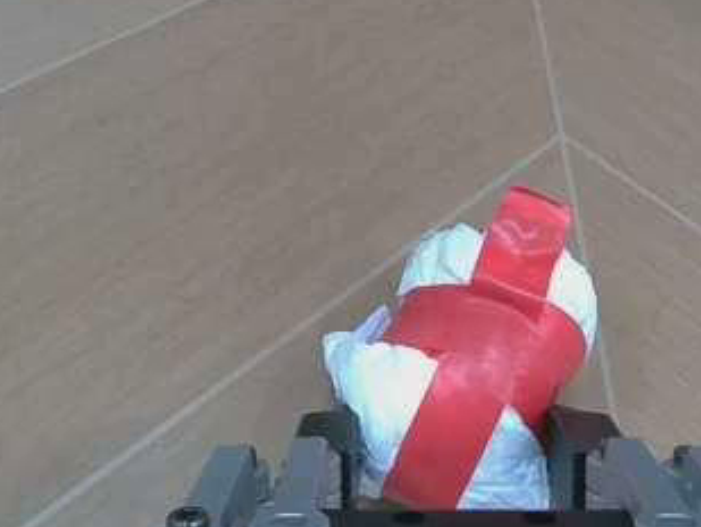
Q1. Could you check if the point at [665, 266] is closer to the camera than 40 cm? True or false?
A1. true

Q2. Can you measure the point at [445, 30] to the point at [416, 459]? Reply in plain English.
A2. They're about 20.9 cm apart.

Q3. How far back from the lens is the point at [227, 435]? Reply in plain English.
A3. 23.4 cm or so.

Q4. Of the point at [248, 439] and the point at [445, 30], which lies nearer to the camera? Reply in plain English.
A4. The point at [248, 439], by the look of it.

